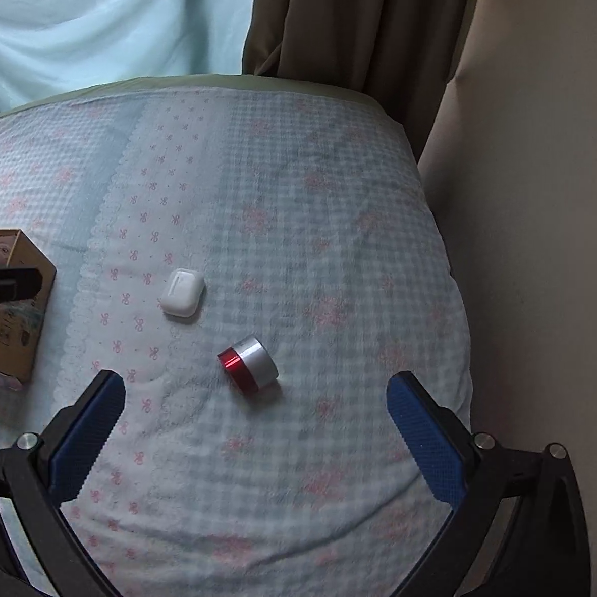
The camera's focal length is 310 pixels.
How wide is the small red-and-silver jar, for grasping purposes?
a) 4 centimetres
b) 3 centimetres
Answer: a
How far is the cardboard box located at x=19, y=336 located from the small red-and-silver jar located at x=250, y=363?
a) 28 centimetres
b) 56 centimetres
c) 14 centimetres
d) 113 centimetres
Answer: a
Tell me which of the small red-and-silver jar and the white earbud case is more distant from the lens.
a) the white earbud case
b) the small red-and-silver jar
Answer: a
